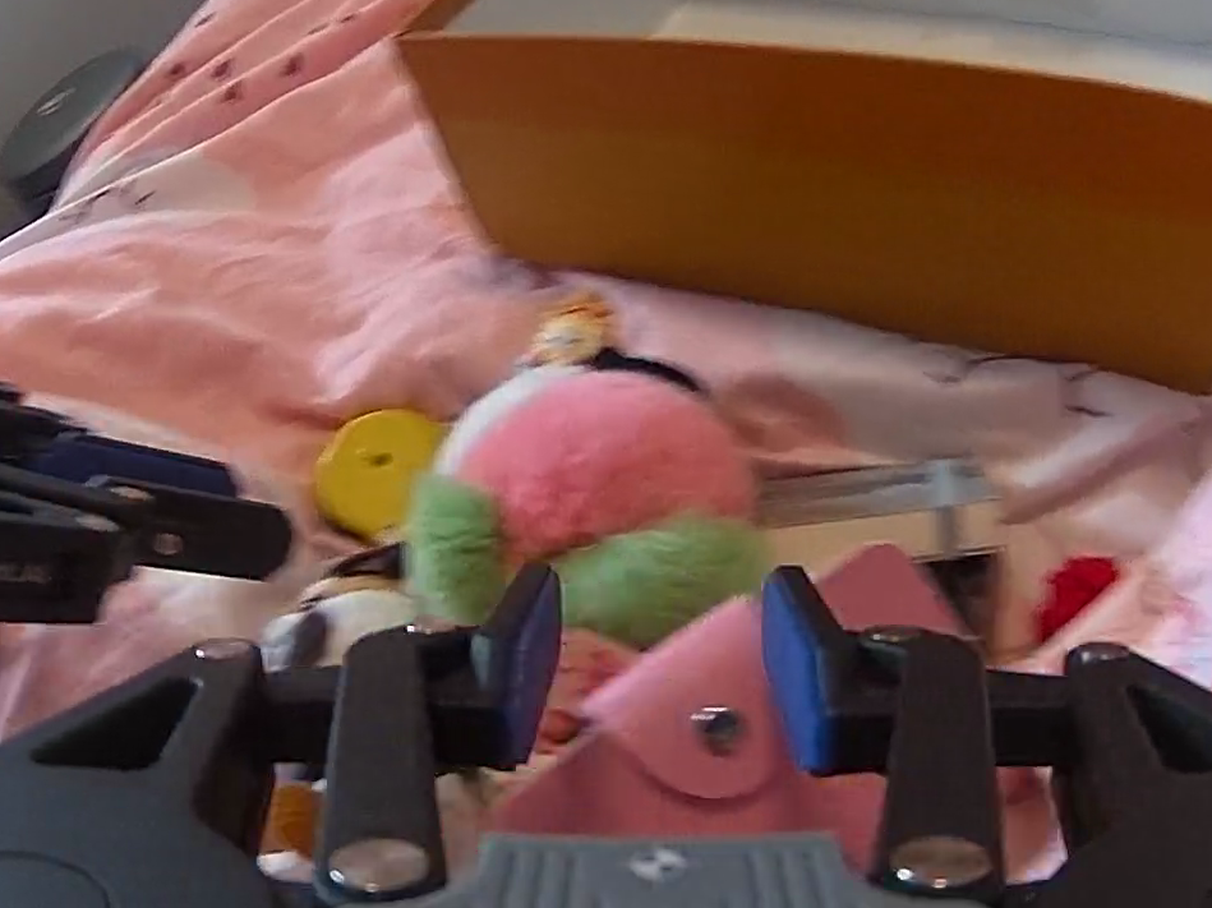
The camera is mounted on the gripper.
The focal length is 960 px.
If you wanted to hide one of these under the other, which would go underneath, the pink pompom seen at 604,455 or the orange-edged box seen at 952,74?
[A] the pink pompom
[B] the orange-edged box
A

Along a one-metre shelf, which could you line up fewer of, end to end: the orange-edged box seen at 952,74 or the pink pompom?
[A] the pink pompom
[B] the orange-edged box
B

